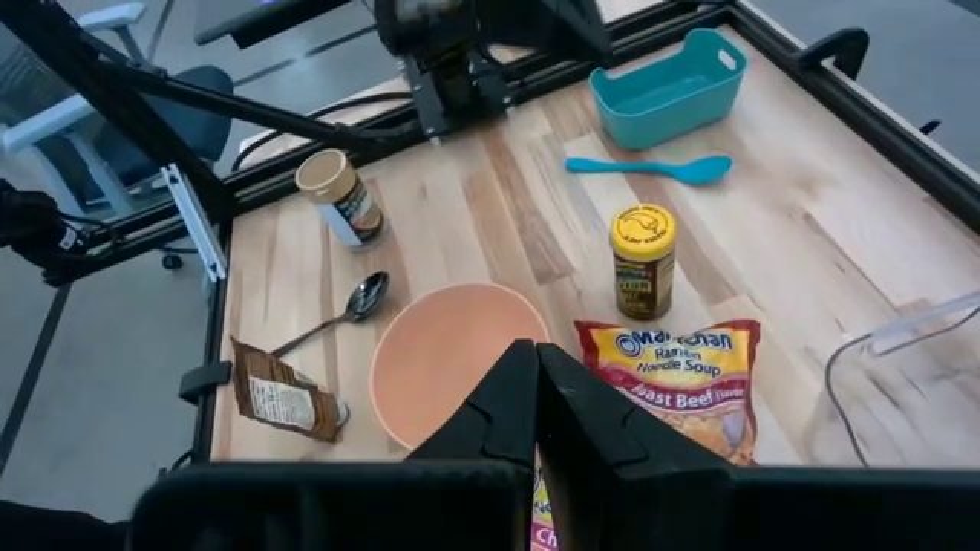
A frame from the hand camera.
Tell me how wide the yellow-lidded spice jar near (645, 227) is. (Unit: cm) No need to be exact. The true width of the yellow-lidded spice jar near (645, 227) is 5 centimeters.
